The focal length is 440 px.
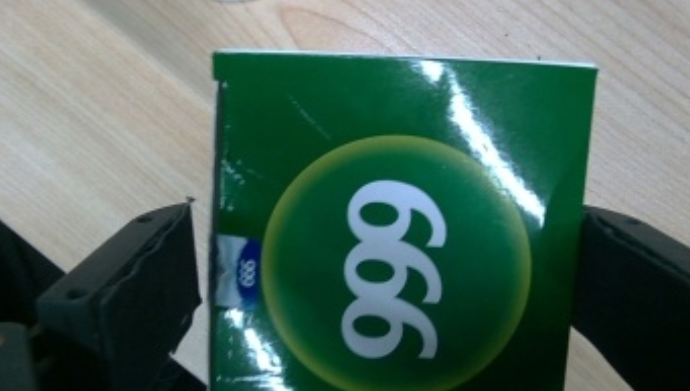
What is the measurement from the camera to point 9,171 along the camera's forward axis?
0.560 feet

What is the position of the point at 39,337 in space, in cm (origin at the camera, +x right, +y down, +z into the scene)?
(-4.3, 2.0, 6.1)

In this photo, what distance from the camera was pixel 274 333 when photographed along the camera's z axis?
0.08 metres

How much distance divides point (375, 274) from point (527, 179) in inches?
1.28

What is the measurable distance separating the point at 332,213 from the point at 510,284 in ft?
0.12

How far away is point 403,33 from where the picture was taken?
0.16 meters

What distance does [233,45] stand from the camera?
163mm

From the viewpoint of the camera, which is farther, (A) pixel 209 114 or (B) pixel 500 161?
(A) pixel 209 114

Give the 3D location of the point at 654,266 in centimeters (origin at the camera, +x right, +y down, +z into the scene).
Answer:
(4.9, 1.1, 6.9)

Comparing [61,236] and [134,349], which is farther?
[61,236]

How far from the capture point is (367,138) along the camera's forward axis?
0.08m

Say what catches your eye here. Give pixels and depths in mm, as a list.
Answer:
- green box [395,258]: 81 mm

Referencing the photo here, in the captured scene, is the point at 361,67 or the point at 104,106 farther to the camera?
the point at 104,106

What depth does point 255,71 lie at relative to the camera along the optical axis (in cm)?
7.7

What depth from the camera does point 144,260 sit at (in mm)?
72

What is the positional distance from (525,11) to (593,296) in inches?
4.52

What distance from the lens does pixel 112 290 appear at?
63mm
